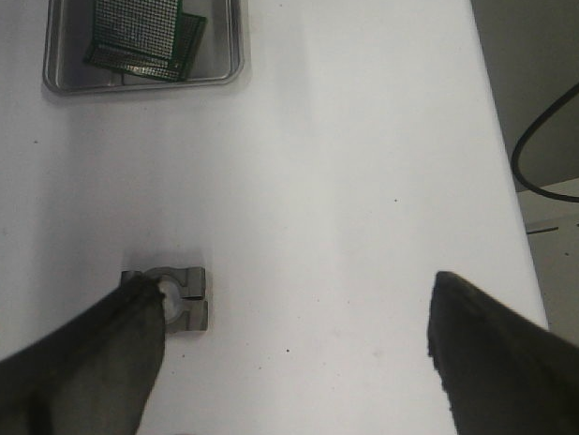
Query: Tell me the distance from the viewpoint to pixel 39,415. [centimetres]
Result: 6.6 centimetres.
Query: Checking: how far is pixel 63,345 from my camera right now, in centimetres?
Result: 7.8 centimetres.
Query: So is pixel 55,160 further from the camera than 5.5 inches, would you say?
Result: Yep.
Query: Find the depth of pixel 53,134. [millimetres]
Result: 330 millimetres.
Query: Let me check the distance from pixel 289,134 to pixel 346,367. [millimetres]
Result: 161 millimetres.
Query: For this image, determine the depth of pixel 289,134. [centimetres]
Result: 32.7 centimetres.
